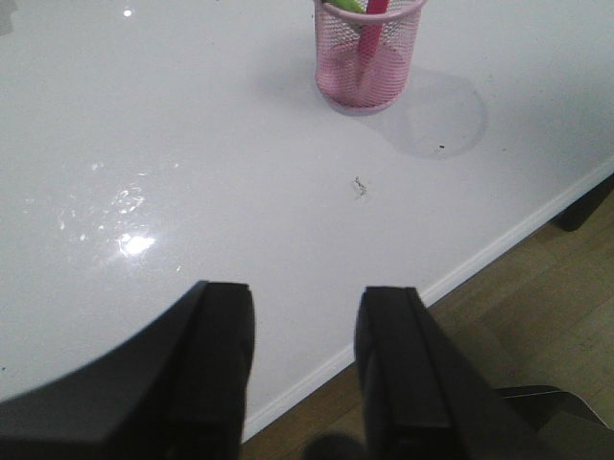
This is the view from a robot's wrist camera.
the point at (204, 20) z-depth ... 46.1 centimetres
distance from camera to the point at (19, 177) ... 38.6 centimetres
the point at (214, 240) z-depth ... 35.1 centimetres
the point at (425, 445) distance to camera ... 7.4 centimetres
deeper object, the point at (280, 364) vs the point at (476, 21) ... the point at (476, 21)
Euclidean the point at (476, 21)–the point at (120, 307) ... 39.3 centimetres
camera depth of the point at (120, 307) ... 33.0 centimetres
